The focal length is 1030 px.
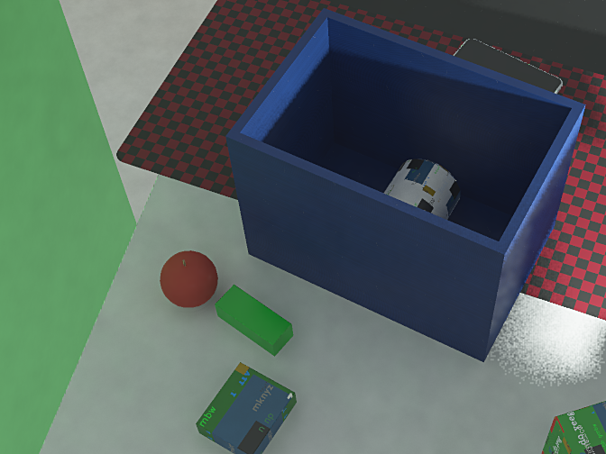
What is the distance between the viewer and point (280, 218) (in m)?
1.10

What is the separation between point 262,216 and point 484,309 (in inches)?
10.26

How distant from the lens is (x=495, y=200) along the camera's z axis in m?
1.21

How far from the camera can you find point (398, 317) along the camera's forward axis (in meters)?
1.14

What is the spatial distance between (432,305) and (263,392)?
0.20 metres

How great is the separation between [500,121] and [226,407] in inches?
16.45

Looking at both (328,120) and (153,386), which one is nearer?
(153,386)

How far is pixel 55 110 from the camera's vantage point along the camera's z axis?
154.6 cm

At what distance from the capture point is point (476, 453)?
1060 mm

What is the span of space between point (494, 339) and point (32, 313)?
2.582 feet

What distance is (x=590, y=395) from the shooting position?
108.8cm

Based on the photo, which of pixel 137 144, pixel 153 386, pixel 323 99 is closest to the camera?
pixel 153 386

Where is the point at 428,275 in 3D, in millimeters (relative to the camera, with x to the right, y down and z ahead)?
(126, 48, 1032)

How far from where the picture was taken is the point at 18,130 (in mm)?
1447

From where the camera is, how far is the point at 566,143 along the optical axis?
3.325ft

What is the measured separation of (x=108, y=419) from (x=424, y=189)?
42.4cm

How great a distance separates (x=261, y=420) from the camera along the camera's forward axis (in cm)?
106.7

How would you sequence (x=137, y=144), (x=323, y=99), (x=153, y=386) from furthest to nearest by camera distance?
(x=137, y=144) > (x=323, y=99) > (x=153, y=386)

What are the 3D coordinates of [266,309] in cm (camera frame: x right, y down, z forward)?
(-4.0, 9.1, 113.7)

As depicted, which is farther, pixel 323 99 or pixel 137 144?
pixel 137 144

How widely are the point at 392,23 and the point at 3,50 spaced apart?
51.8cm

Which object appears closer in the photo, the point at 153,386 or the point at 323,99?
the point at 153,386

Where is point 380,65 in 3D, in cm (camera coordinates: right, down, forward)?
(8.4, -17.7, 112.8)
